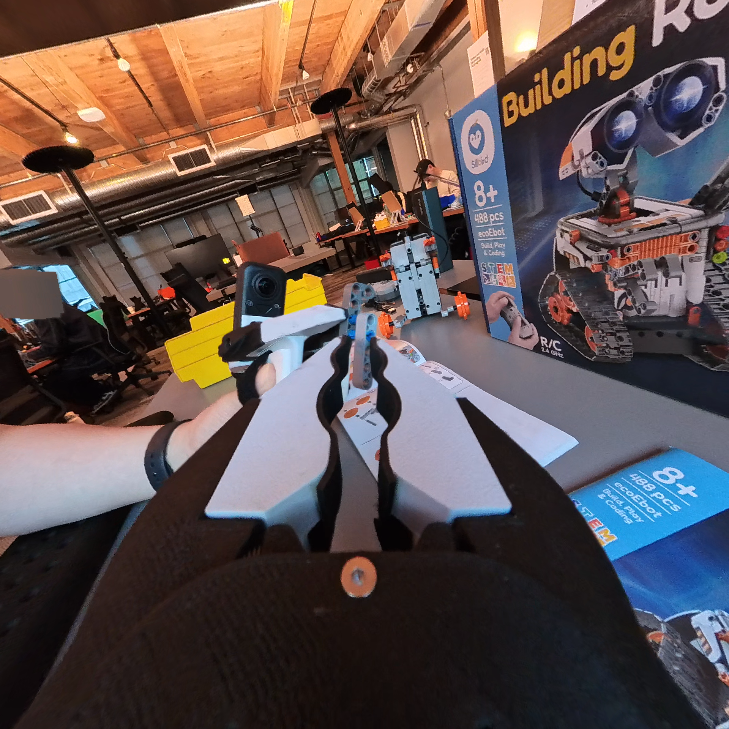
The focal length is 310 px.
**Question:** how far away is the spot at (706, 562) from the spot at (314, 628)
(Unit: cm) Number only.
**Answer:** 17.3

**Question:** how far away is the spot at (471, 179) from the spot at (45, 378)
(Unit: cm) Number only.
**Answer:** 384.5

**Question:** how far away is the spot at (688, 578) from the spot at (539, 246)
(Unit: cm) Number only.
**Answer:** 21.8

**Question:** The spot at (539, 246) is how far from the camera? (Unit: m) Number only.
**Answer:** 0.245

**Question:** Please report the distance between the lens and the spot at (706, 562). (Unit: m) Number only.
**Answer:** 0.125

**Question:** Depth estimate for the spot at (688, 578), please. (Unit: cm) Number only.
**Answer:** 12.3

